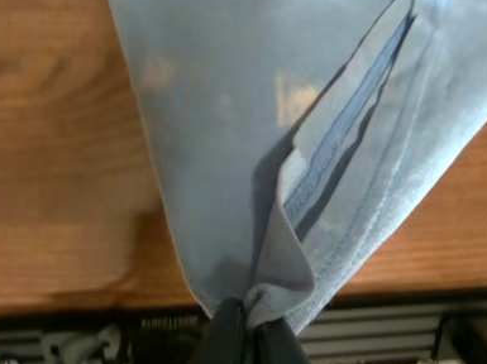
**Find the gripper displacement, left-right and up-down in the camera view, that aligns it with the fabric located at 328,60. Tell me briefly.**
Jog 5.2 centimetres to the right and 2.0 centimetres up.

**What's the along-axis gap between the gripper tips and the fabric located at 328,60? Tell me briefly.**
I'd say 21.1 centimetres.

